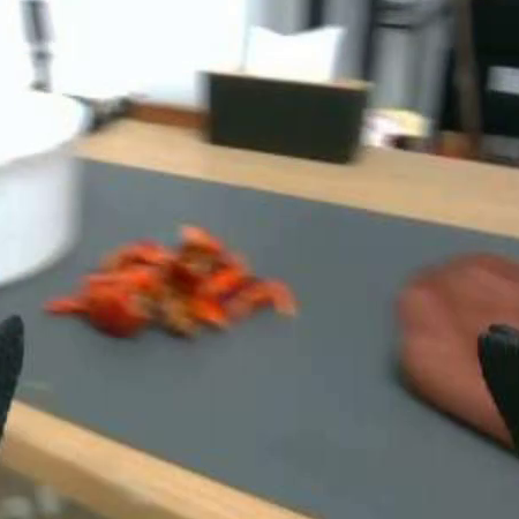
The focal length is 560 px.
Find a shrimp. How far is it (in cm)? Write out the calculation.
Pixel: (172, 287)
Endpoints: (54, 312), (248, 268)
Apparent size = √((248 - 54)² + (312 - 268)²) = 199 px
Actual size ≈ 16.7 cm
Distance from the camera = focal length × actual size / apparent size = 560 × 16.7 / 199 = 47.0 cm
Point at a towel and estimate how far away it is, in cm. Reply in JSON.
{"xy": [457, 320], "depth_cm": 42.7}
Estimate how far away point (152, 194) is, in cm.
67.1
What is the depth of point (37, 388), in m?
0.38
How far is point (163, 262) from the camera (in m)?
0.47
